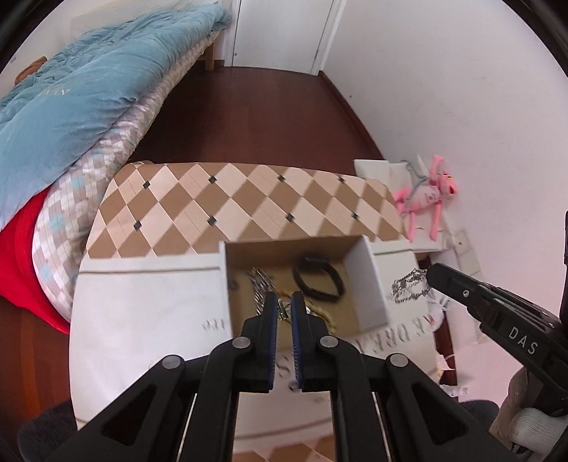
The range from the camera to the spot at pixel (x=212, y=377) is 2 inches.
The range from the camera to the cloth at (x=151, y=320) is 9 inches.
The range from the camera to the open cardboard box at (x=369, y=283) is 11 inches.
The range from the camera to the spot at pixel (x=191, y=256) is 11 inches.
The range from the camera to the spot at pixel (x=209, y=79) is 60 inches.
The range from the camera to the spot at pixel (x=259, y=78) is 65 inches.
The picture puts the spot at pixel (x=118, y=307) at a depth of 9 inches.
